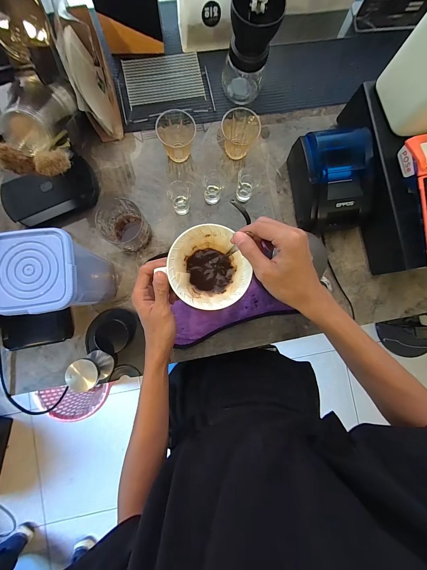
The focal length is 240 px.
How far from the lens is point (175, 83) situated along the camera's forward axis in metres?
0.491

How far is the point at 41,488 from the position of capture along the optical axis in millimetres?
1288

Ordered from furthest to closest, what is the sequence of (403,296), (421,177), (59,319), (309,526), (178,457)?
(403,296) > (59,319) > (421,177) > (178,457) > (309,526)

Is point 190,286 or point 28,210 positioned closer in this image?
point 190,286

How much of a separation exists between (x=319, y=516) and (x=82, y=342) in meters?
0.454

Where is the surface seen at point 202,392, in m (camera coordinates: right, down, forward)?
(-0.021, 0.203, 0.453)

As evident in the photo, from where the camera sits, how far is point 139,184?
1.684 feet

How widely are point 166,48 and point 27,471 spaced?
1.960m

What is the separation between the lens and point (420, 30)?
34.3 cm

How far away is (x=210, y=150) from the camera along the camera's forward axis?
0.523 m

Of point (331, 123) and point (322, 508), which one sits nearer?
point (322, 508)

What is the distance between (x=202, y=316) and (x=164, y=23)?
0.628m

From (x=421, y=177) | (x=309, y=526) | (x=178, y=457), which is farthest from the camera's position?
(x=421, y=177)

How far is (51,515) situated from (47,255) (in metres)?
1.738

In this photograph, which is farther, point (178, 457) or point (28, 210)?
point (28, 210)

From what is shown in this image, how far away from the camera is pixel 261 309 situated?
506mm

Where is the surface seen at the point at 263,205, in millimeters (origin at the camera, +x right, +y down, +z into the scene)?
(111, -175, 527)

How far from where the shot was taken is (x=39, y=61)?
1.430 feet

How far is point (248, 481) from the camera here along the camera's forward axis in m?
0.255

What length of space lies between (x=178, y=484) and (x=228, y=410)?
0.142m

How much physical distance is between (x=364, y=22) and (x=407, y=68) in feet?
1.120

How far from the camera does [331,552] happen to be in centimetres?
19.6

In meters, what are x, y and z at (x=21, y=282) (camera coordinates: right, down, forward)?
(-0.242, -0.003, 0.301)
